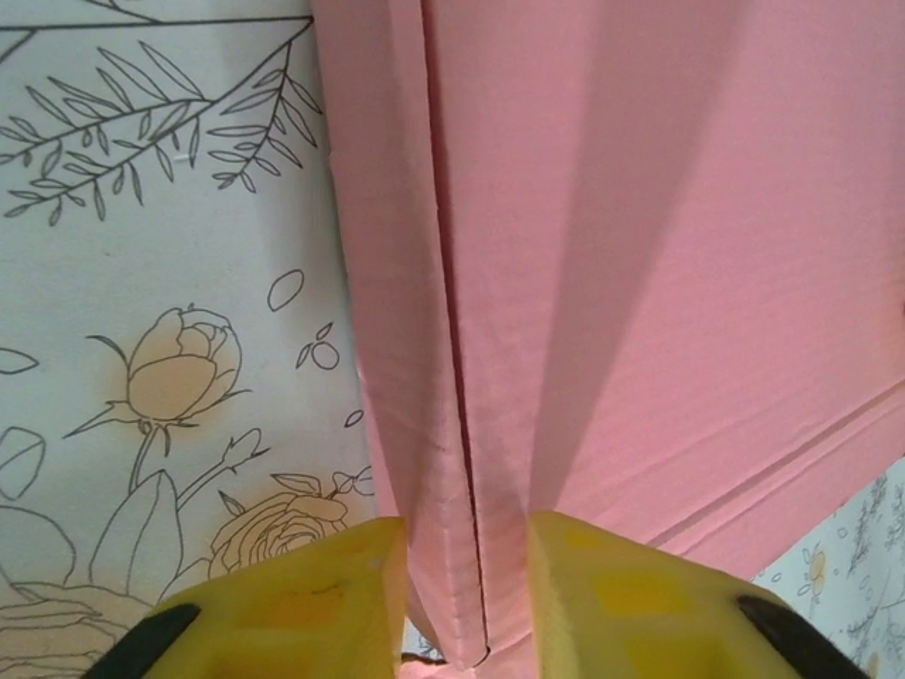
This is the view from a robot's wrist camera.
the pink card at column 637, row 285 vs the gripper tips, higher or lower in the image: higher
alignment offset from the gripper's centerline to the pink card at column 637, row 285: 0.038 m right, then 0.029 m up
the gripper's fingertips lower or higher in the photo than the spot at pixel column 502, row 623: higher
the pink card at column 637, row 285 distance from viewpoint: 0.123 m
